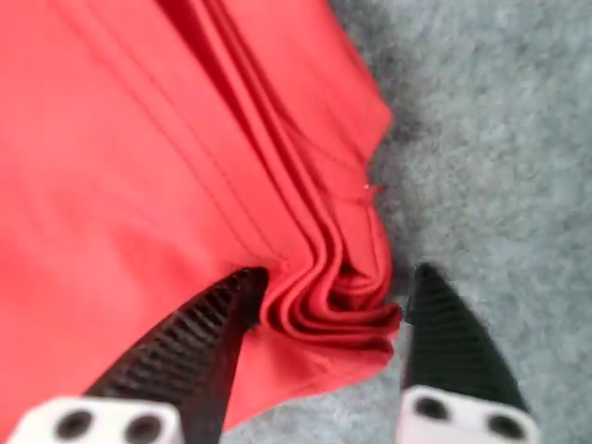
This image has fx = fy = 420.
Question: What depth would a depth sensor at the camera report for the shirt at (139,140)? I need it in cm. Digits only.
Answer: 11

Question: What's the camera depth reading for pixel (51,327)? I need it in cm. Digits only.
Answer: 13

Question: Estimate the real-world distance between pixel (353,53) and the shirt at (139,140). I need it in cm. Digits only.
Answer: 6

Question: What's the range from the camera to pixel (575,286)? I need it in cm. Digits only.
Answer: 11

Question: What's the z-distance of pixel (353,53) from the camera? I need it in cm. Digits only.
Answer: 9

